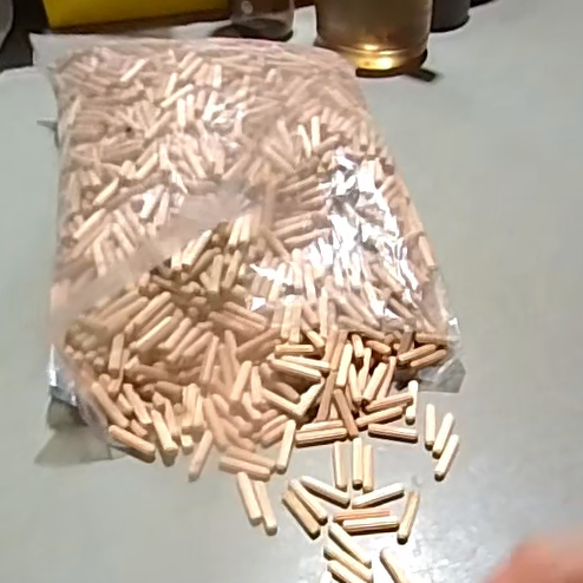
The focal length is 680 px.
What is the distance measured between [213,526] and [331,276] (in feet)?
0.544

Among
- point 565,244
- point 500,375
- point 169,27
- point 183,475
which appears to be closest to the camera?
point 183,475

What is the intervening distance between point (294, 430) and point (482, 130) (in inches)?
15.12

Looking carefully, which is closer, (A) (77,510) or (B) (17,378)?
(A) (77,510)

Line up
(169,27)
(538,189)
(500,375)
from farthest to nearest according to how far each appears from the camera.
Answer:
(169,27), (538,189), (500,375)

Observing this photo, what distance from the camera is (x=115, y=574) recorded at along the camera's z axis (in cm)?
34.8

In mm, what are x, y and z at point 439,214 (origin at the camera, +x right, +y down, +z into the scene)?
(121, -61, 545)

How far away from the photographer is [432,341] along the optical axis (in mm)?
417

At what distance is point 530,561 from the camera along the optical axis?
0.277 meters

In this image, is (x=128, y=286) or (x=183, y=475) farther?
(x=128, y=286)

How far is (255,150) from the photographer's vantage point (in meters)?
0.466

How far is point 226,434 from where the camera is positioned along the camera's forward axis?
395 millimetres

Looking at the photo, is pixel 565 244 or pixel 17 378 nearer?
pixel 17 378

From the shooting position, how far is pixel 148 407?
1.318 ft

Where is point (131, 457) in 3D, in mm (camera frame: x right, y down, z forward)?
(-86, 93, 393)

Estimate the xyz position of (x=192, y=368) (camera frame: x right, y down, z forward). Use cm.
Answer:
(-5.5, 4.7, 41.3)

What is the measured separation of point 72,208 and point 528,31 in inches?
22.56

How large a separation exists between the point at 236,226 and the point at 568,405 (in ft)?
0.780

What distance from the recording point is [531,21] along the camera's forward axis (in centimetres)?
80.1

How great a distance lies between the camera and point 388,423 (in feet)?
1.304

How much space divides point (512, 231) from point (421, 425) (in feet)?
0.693

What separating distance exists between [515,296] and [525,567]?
0.240m

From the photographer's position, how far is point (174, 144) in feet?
1.562
